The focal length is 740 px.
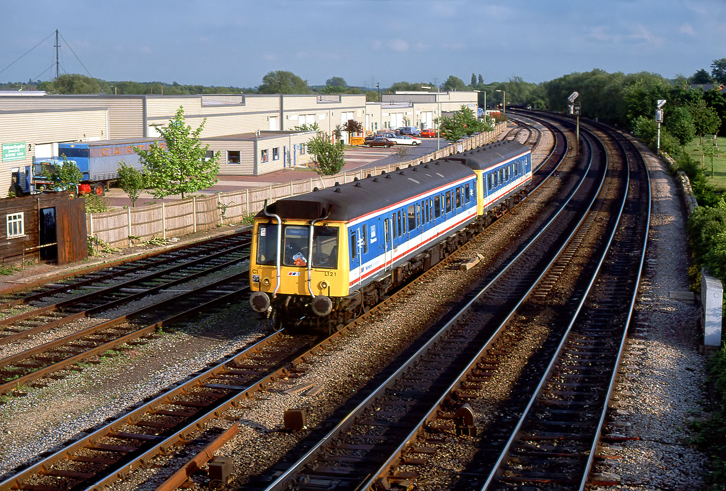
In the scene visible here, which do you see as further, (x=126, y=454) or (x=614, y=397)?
(x=614, y=397)

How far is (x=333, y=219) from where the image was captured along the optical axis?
14711mm

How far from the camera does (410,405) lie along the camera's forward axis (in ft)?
39.7

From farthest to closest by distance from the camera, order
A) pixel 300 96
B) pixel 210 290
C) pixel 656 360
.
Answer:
pixel 300 96 > pixel 210 290 > pixel 656 360

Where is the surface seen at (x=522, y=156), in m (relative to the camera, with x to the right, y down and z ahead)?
(8.06, -4.51, 37.38)

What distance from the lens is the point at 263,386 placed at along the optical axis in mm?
12766

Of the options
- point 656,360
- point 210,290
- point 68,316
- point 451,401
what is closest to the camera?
point 451,401

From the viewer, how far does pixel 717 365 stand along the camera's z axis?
44.5 ft

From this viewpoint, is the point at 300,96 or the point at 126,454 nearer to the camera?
the point at 126,454

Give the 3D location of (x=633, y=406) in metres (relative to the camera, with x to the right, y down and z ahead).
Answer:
(4.39, 2.63, 12.05)

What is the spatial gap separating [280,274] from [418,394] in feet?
13.2

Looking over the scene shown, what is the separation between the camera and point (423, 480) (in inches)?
373

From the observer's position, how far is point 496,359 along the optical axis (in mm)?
14484

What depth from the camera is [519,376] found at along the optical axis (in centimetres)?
1362

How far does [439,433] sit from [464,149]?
2168 inches

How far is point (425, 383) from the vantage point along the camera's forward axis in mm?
13133

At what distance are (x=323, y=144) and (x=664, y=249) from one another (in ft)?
78.1

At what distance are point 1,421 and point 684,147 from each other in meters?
69.6

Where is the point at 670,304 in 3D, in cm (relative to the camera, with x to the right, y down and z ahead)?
(788, 152, 1897)

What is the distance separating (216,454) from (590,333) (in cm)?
953

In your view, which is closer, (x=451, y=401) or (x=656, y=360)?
(x=451, y=401)

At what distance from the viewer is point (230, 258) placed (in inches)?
988

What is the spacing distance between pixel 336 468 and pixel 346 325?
6.67 meters
